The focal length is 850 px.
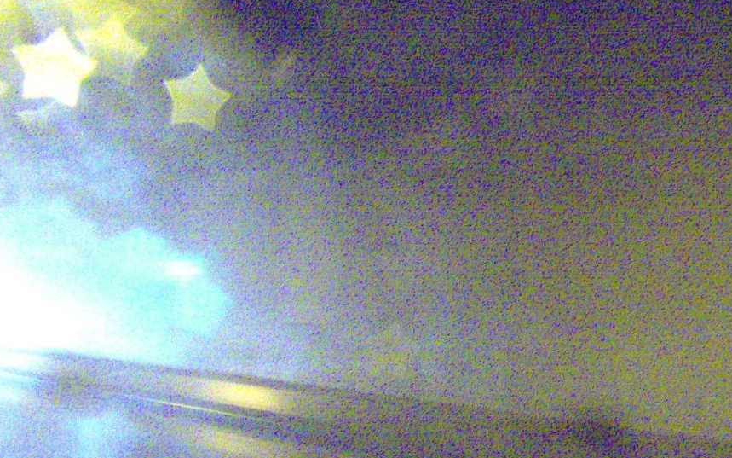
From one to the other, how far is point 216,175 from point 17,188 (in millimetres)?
6210

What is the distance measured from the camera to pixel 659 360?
6.54m

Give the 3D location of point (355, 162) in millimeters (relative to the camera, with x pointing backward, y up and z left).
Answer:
(-9402, 709, 94)

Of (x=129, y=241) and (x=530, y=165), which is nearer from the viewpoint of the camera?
(x=530, y=165)

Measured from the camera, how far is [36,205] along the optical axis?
15418 mm

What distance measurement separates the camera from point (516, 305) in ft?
25.3

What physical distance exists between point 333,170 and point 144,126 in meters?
3.98

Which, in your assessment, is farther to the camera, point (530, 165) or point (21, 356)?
point (21, 356)

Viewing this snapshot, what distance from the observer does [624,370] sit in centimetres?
677

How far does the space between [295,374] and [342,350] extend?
2.56 ft

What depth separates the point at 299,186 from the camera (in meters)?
10.1

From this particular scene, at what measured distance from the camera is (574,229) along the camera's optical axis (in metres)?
7.32

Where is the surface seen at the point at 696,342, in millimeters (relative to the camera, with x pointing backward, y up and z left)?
(-6398, -858, -2582)

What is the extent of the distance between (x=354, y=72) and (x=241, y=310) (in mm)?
3420

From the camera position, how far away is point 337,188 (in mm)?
9590

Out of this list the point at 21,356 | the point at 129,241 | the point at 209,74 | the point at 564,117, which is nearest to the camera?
the point at 564,117

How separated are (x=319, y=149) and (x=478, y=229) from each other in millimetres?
2475

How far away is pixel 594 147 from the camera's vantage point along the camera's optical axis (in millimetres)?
7175

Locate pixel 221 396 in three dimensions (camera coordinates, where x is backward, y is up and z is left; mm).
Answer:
(-11021, -2074, 1809)

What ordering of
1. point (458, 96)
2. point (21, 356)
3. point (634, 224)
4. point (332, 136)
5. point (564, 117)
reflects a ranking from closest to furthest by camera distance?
point (634, 224) → point (564, 117) → point (458, 96) → point (332, 136) → point (21, 356)

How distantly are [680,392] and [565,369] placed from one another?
1.11 meters

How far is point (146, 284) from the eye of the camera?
12728 mm

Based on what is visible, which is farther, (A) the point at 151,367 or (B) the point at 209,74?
(A) the point at 151,367
